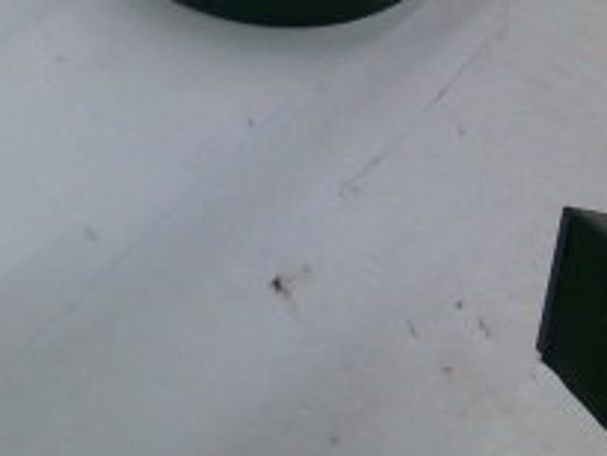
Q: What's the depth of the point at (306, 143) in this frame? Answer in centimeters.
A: 21.2cm
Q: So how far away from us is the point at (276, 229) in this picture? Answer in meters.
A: 0.195m
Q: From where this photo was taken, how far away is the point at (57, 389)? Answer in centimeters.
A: 16.0cm
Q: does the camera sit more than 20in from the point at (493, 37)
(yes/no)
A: no
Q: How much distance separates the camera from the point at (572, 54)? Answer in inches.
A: 10.0in
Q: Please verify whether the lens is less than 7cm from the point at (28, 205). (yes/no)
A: no
